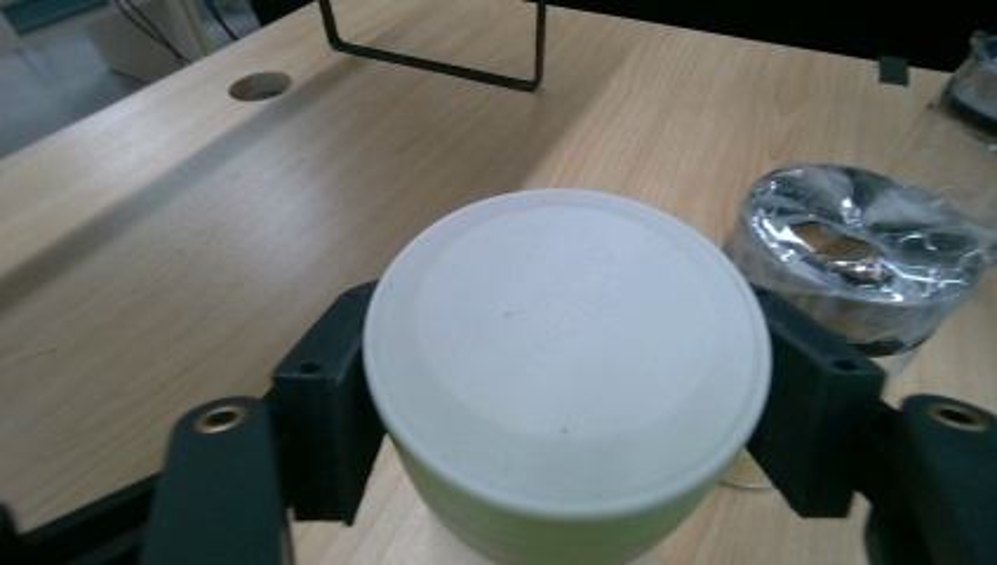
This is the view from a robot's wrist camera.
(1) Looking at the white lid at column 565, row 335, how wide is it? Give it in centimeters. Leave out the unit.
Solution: 6
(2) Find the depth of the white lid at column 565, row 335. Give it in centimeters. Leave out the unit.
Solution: 8
